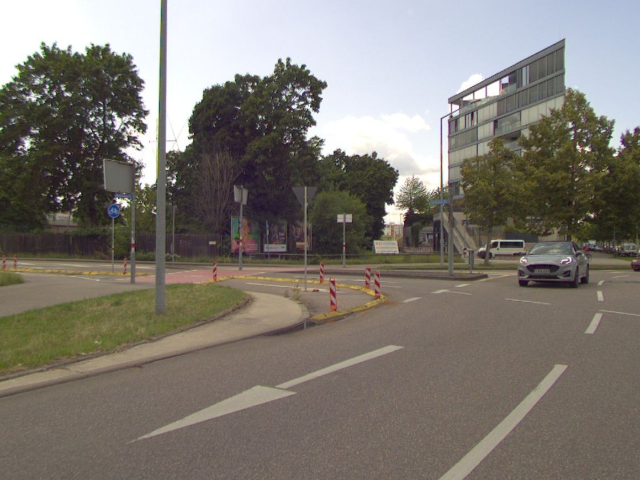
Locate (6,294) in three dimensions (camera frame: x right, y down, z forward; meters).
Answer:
(-8.90, 1.49, 14.72)

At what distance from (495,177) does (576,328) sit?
3186 centimetres

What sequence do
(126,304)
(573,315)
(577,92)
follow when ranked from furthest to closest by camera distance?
(577,92) → (126,304) → (573,315)

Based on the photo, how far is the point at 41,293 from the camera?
15.3 meters

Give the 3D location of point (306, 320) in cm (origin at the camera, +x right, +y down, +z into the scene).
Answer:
(-28, 148, 1053)

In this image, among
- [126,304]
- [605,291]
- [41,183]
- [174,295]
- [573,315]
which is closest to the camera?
[573,315]

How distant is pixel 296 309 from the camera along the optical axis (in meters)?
12.4

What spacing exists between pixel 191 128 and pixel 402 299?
117 feet

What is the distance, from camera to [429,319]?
10924 mm

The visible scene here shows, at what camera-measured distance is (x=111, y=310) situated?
36.2 feet

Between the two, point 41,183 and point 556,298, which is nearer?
point 556,298

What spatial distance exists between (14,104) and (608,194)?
52643mm

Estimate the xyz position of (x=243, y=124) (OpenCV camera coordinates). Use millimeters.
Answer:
(-6196, -8862, 43035)

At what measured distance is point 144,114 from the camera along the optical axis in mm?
56930

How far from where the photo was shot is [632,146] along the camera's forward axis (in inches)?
1930

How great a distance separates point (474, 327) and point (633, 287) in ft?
35.9

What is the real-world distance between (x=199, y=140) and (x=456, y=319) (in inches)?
1493

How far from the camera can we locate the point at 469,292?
16786 mm

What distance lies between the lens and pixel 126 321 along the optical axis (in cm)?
918

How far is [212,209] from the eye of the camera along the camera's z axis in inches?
1597

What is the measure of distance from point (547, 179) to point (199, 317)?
125 ft

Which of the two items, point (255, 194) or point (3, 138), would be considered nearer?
point (255, 194)
